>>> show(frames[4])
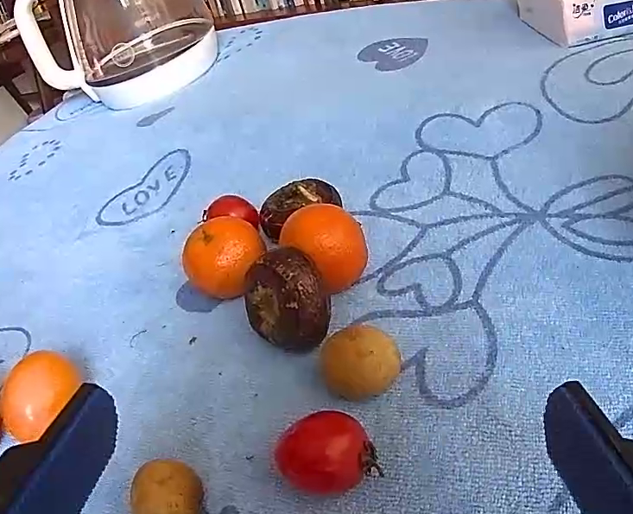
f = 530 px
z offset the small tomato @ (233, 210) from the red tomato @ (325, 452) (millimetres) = 119
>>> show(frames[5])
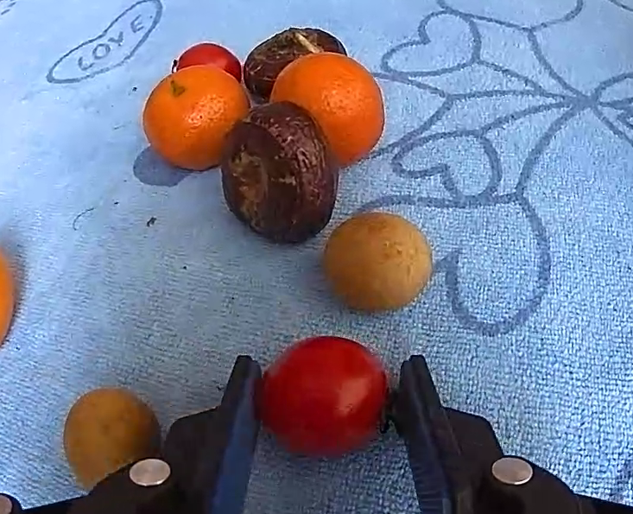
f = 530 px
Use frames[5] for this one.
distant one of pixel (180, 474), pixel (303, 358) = pixel (303, 358)
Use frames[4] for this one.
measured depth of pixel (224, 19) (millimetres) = 1540
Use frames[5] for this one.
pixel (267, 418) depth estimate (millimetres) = 117
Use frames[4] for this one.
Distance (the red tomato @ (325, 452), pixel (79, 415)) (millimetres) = 81
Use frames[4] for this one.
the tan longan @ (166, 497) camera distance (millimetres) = 154
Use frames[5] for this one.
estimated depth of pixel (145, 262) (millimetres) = 169
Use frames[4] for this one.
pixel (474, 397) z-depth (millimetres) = 174
